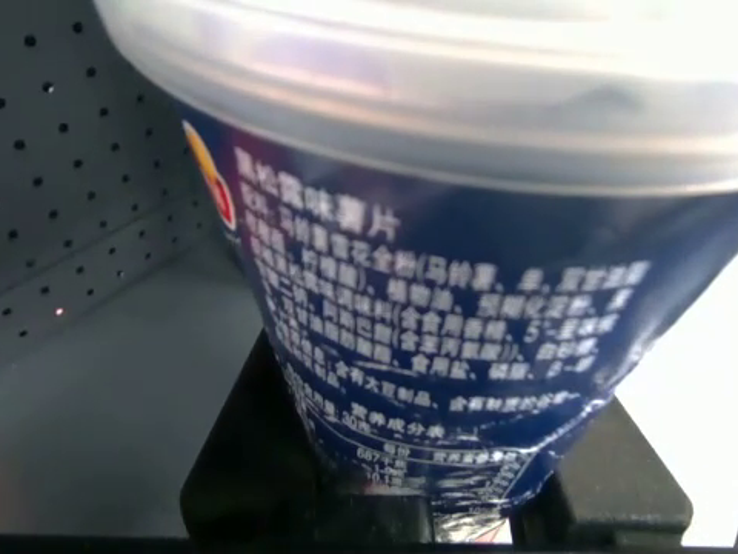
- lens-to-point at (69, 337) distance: 0.36m
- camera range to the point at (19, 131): 0.26m
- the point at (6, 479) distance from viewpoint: 0.31m
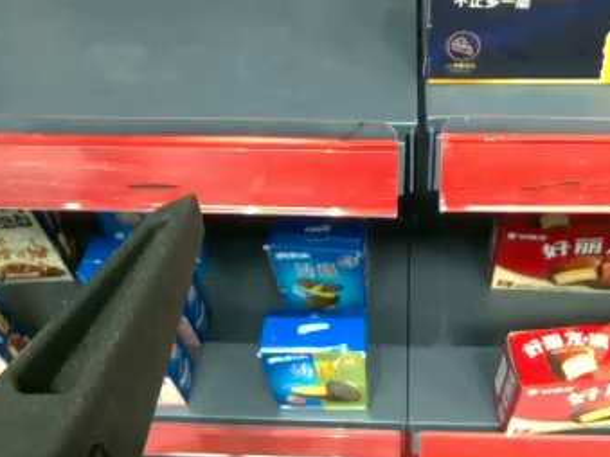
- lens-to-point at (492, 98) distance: 0.26m
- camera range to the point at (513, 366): 0.47m
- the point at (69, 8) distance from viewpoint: 0.35m
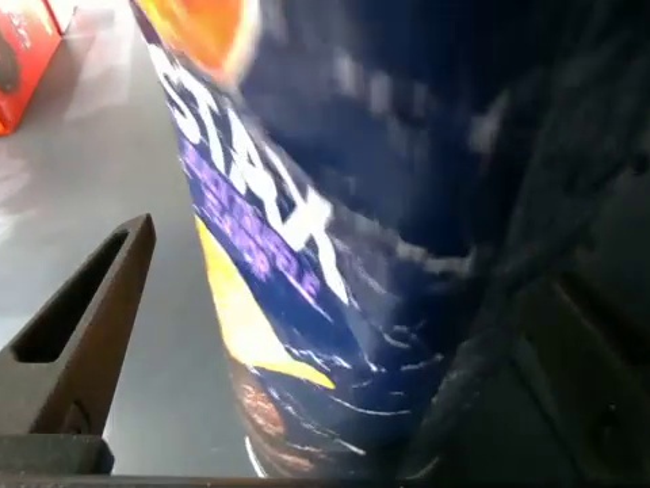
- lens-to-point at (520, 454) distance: 0.15m
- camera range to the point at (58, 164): 0.26m
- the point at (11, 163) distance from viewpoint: 0.26m
